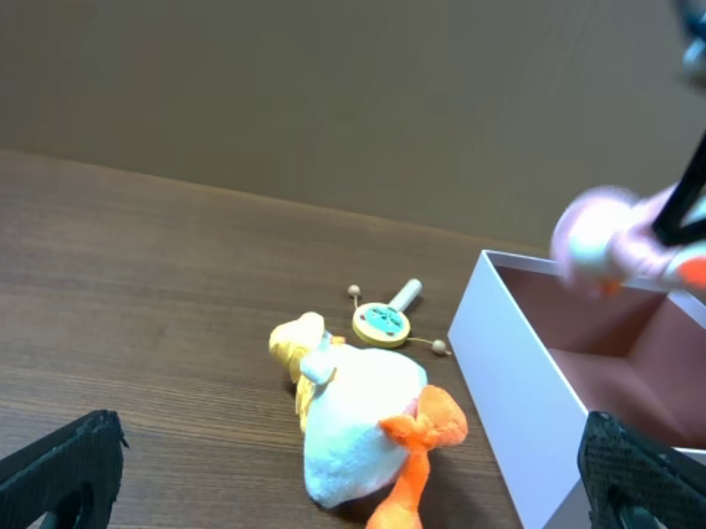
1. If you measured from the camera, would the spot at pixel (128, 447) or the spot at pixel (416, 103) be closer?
Should be the spot at pixel (128, 447).
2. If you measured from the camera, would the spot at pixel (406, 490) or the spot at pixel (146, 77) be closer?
Should be the spot at pixel (406, 490).
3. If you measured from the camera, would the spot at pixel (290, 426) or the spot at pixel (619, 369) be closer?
Should be the spot at pixel (290, 426).
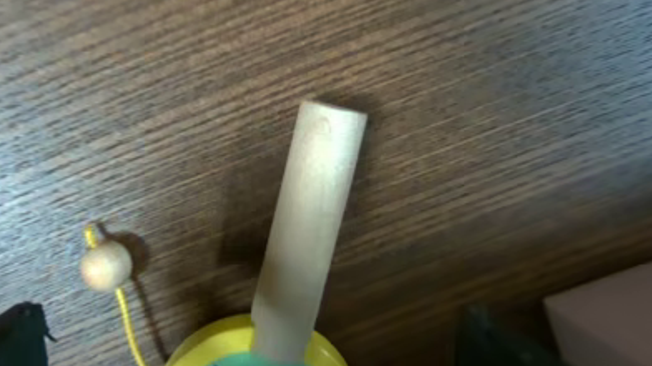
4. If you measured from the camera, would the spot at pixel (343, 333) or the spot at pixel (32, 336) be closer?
Should be the spot at pixel (32, 336).
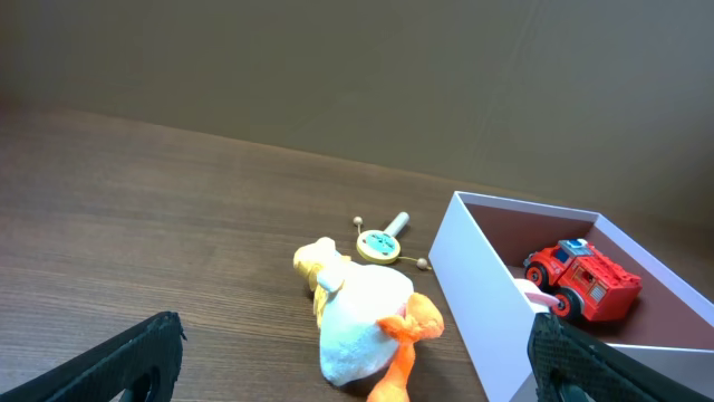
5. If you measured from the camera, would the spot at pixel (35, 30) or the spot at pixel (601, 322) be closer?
Should be the spot at pixel (601, 322).
